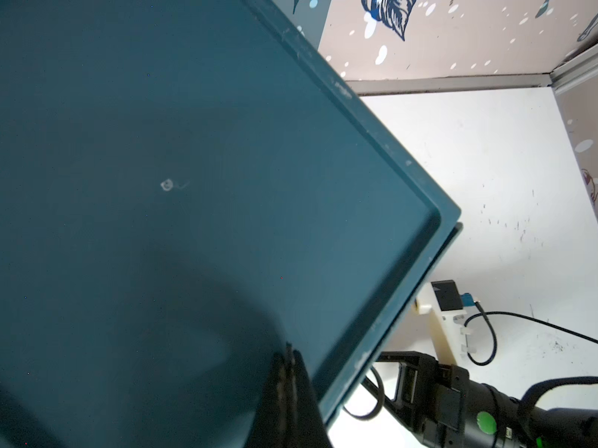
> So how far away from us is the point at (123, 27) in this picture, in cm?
9.7 centimeters
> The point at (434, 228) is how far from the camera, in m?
0.123 meters
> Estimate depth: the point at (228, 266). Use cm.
9.6 centimeters
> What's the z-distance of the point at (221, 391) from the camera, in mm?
89 millimeters
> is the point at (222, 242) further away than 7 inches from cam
no
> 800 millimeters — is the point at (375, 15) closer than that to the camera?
yes
